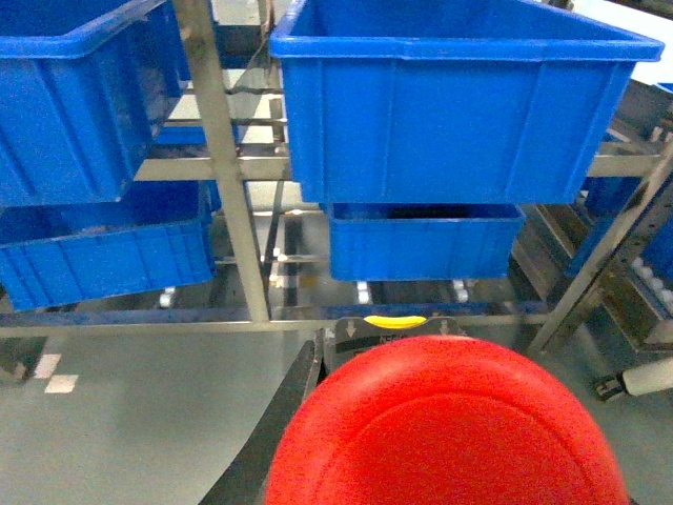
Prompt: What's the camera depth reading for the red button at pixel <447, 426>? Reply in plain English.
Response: It's 6.2 cm away.

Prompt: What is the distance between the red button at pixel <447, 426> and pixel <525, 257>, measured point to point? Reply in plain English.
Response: That's roughly 118.2 cm.

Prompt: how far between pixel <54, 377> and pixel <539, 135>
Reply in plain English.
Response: The distance is about 124.2 cm.

